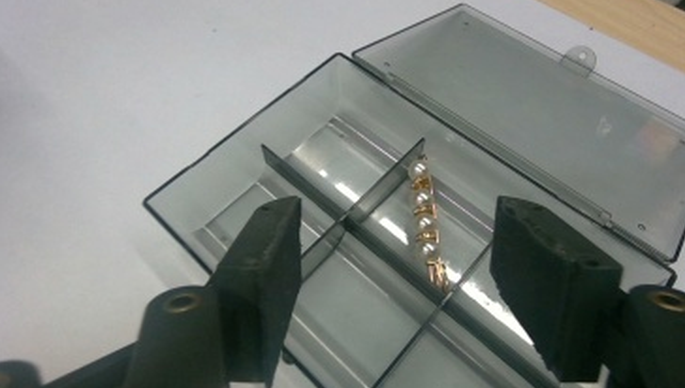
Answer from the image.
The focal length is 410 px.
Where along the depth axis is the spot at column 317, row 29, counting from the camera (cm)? Close to 29.5 cm.
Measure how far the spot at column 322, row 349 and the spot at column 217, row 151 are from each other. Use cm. That's roughly 10.2 cm.
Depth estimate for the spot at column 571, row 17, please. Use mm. 288 mm or so.
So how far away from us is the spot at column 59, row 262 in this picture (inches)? 8.5 in or so.
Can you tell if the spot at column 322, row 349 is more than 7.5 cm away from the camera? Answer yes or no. yes
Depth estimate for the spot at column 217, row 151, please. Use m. About 0.190 m from the camera.
